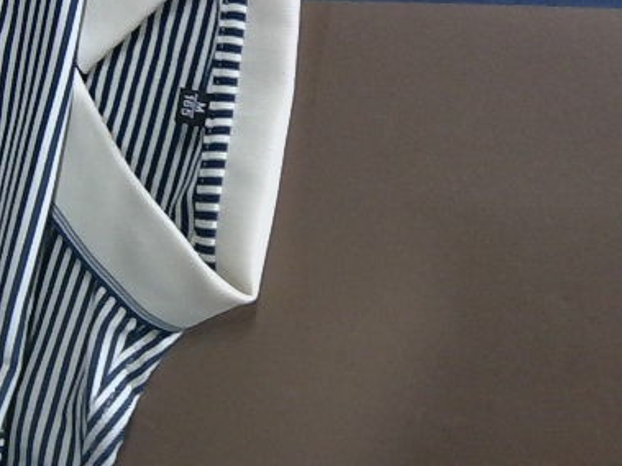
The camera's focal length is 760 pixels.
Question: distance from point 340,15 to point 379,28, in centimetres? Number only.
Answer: 1.7

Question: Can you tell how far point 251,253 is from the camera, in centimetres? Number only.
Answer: 28.6

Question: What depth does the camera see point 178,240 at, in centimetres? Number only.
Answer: 29.2

